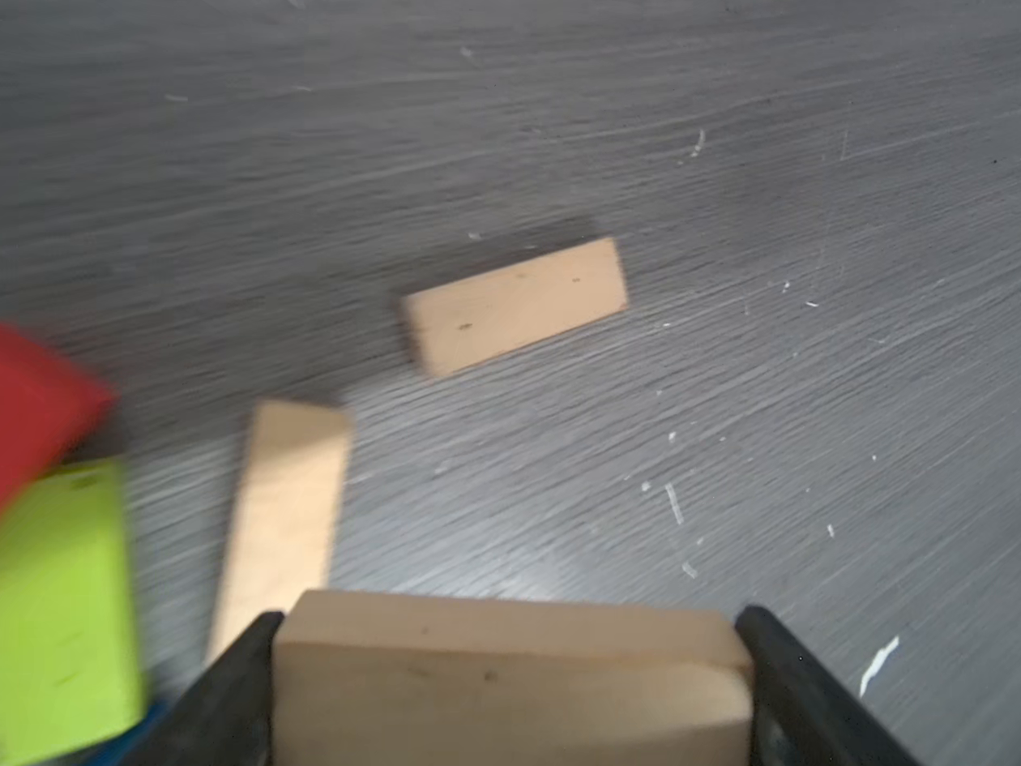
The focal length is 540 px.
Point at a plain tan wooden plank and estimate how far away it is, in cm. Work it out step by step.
Position in the image: (482, 316)
Endpoints: (506, 267), (528, 344)
Size in the image = √((528 - 506)² + (344 - 267)²) = 80 px
Physical size ≈ 2.4 cm
Depth = focal length · physical size / size in the image = 540 · 2.4 / 80 = 16.2 cm
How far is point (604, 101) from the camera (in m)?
0.207
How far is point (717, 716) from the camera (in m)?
0.079
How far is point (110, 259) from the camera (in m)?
0.143
